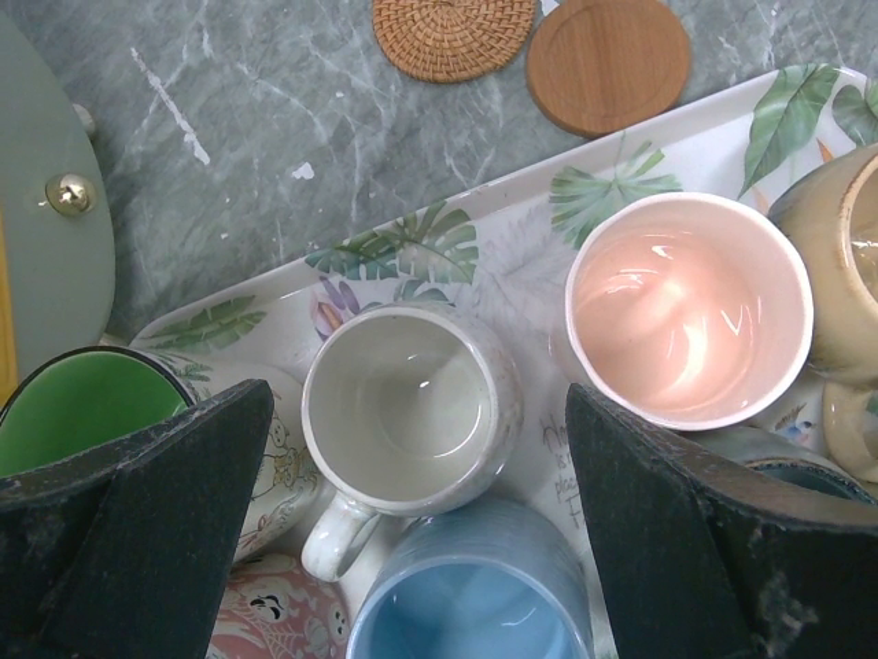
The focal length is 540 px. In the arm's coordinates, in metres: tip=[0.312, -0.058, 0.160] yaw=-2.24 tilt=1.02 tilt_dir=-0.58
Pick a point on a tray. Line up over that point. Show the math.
Tray: at (489, 250)
Spot straight below the gripper: (481, 405)
Gap right in the picture ≈ 0.004 m
Gap up in the picture ≈ 0.085 m
Picture right, in the arm's axes = (cos(yaw), sin(yaw)) = (cos(-2.24), sin(-2.24)) = (-0.620, -0.784)
Picture up, in the arm's axes = (-sin(yaw), cos(yaw)) = (0.784, -0.620)
Move = gap right * picture right + gap up * picture up = 0.004 * (-0.620, -0.784) + 0.085 * (0.784, -0.620) = (0.064, -0.056) m
New position = tip + move = (0.312, -0.058) + (0.064, -0.056) = (0.376, -0.114) m
Distance to move = sqrt(0.064^2 + (-0.056)^2) = 0.085 m
Lined up before the move (within 0.02 m)? 0.085 >= 0.02, so no
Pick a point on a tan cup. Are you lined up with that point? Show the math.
Tan cup: at (827, 213)
Spot straight below the gripper: (481, 405)
Gap right in the picture ≈ 0.135 m
Gap up in the picture ≈ 0.070 m
Picture right, in the arm's axes = (cos(yaw), sin(yaw)) = (cos(-2.24), sin(-2.24)) = (-0.620, -0.784)
Picture up, in the arm's axes = (-sin(yaw), cos(yaw)) = (0.784, -0.620)
Move = gap right * picture right + gap up * picture up = 0.135 * (-0.620, -0.784) + 0.070 * (0.784, -0.620) = (-0.029, -0.149) m
New position = tip + move = (0.312, -0.058) + (-0.029, -0.149) = (0.283, -0.207) m
Distance to move = sqrt((-0.029)^2 + (-0.149)^2) = 0.152 m
Lined up (within 0.02 m)? 0.152 >= 0.02, so no
